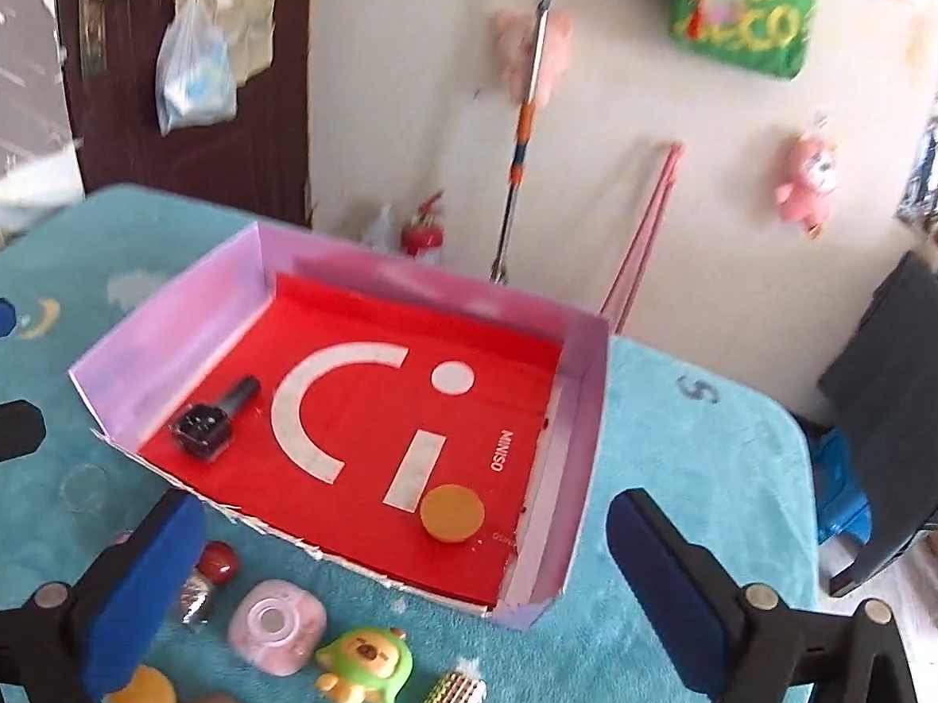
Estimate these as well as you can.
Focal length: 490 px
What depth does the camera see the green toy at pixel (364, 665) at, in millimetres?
Close to 192 mm.
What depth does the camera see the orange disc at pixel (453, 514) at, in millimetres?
Close to 270 mm.
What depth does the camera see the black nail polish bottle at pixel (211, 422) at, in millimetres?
Close to 303 mm.
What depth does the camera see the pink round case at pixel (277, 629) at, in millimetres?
Close to 209 mm.
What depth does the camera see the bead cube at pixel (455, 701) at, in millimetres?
Close to 187 mm.
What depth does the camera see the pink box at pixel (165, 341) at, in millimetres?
Close to 346 mm.
